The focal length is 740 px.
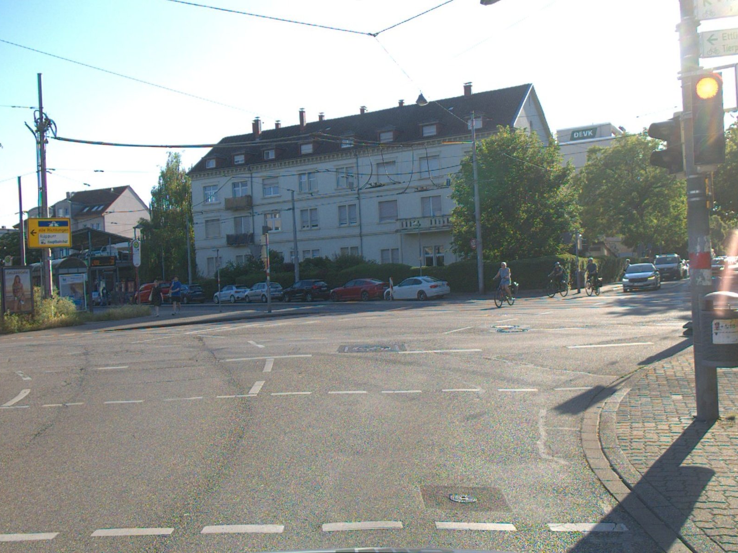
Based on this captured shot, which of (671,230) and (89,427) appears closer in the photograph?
(89,427)

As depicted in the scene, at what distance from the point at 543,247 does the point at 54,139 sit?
2983cm

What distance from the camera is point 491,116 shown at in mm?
67371

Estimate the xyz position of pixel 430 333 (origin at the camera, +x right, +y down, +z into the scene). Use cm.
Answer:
(135, 119, 1642)

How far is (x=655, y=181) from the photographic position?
75.4m

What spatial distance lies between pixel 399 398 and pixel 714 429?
3.42m

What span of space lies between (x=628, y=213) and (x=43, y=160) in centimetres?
6161

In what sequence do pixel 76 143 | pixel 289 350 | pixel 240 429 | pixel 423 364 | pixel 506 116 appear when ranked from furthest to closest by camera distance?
pixel 506 116 > pixel 76 143 > pixel 289 350 > pixel 423 364 > pixel 240 429

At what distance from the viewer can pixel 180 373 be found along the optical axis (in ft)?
38.0

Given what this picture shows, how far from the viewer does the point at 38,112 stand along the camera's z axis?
31899 mm

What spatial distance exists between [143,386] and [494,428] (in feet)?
17.7

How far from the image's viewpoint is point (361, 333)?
17.1 metres

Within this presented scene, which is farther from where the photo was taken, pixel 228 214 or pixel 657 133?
pixel 228 214

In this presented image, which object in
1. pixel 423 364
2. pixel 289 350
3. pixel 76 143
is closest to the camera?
pixel 423 364

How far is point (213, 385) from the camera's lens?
10.2m

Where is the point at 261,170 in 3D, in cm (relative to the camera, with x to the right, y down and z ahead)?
(-1115, -1047, 7710)

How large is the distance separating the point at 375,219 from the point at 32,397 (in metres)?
61.7

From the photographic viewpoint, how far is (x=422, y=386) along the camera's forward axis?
9.57 m

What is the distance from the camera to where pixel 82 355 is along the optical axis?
49.5ft

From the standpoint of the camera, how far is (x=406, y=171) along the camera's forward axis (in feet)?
228

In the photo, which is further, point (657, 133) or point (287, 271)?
point (287, 271)

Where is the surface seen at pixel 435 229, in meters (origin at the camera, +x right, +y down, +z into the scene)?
(5.92, -4.01, 66.44)

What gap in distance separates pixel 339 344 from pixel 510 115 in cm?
5513
